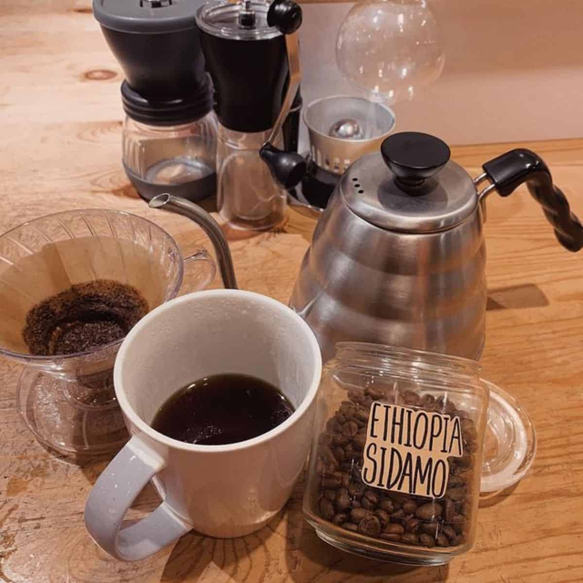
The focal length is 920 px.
Compute the depth of the glass jar lid at column 505, row 442 in camera coordinates. Report lengths in centimeters. Just the number.
Answer:
53.9
